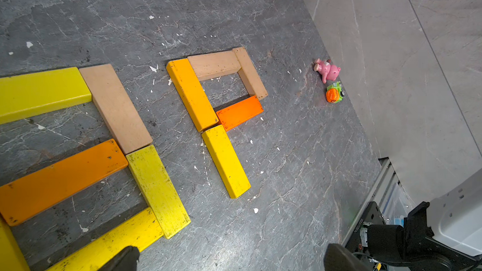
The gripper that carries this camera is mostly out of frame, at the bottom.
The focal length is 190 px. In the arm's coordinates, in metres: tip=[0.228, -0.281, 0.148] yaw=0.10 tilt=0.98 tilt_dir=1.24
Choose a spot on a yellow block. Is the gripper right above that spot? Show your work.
Yellow block: at (59, 85)
Going straight down, the gripper lands at: (163, 247)
Gap right in the picture ≈ -0.114 m
Gap up in the picture ≈ 0.128 m
Picture right, in the arm's axes = (cos(yaw), sin(yaw)) = (cos(0.10), sin(0.10)) = (0.995, 0.100)
Picture up, in the arm's axes = (-sin(yaw), cos(yaw)) = (-0.100, 0.995)
Move = gap right · picture right + gap up · picture up = -0.114 · (0.995, 0.100) + 0.128 · (-0.100, 0.995) = (-0.126, 0.116) m
Target = tip + move = (0.228, -0.281) + (-0.126, 0.116) = (0.102, -0.165) m
Distance to move = √((-0.126)² + 0.116²) = 0.171 m
Lined up (within 0.02 m)? 0.171 ≥ 0.02, so no
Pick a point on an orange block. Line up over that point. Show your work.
Orange block: at (38, 191)
Going straight down, the gripper lands at: (163, 247)
Gap right in the picture ≈ -0.104 m
Gap up in the picture ≈ 0.041 m
Picture right, in the arm's axes = (cos(yaw), sin(yaw)) = (cos(0.10), sin(0.10)) = (0.995, 0.100)
Picture up, in the arm's axes = (-sin(yaw), cos(yaw)) = (-0.100, 0.995)
Move = gap right · picture right + gap up · picture up = -0.104 · (0.995, 0.100) + 0.041 · (-0.100, 0.995) = (-0.108, 0.030) m
Target = tip + move = (0.228, -0.281) + (-0.108, 0.030) = (0.120, -0.251) m
Distance to move = √((-0.108)² + 0.030²) = 0.112 m
Already lined up (within 0.02 m)? 0.112 ≥ 0.02, so no
